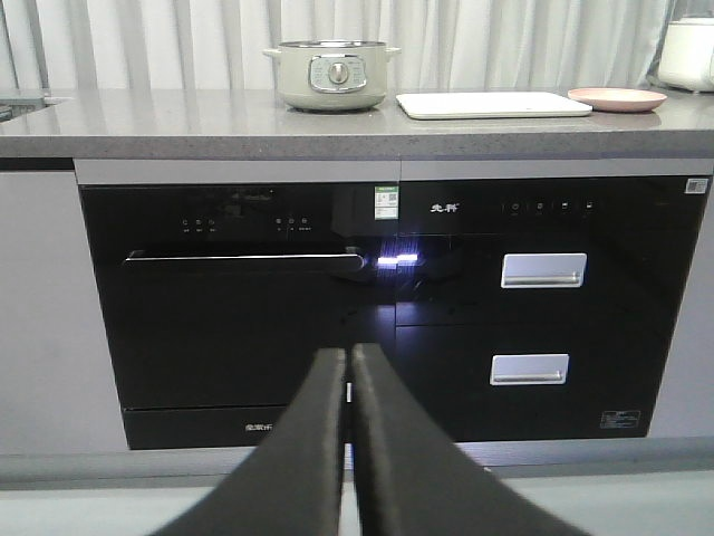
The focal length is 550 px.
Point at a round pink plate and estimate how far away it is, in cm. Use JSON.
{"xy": [640, 99], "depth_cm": 113.8}
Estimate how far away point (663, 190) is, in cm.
101.6
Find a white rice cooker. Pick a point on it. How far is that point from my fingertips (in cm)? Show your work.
Where the fingertips would meet: at (344, 382), depth ~ 12.0 cm
White rice cooker: at (324, 75), depth ~ 109.9 cm
Ahead = object depth - fingertip depth = 109.9 - 12.0 = 97.9 cm
Right of the fingertips ~ -3.8 cm
Down from the fingertips ~ -36.6 cm
Distance = sqrt(ahead**2 + right**2 + down**2) = sqrt(97.9**2 + (-3.8)**2 + (-36.6)**2) = 104.6 cm
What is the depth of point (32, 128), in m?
1.03
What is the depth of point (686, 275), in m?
1.09
